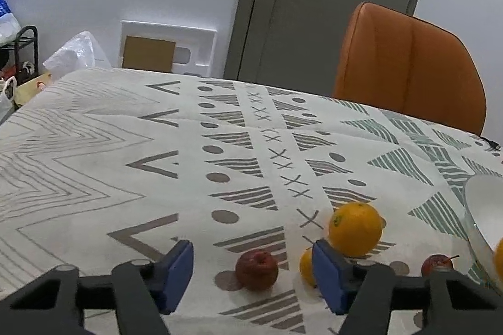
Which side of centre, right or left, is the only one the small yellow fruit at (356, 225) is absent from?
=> left
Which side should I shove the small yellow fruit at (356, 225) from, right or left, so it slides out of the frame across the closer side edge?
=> left
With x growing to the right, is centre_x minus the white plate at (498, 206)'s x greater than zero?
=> no
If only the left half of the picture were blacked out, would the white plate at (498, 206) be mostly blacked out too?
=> no
